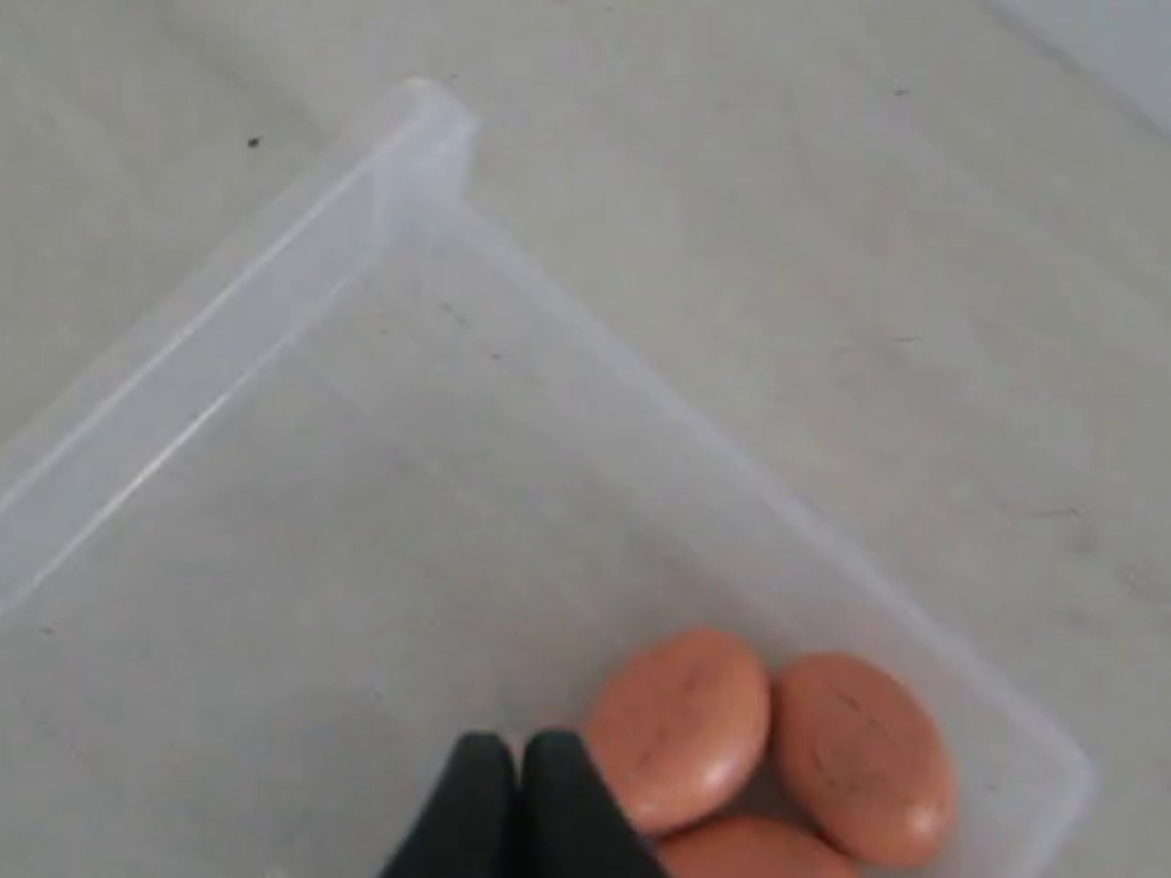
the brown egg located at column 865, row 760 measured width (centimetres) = 4.0
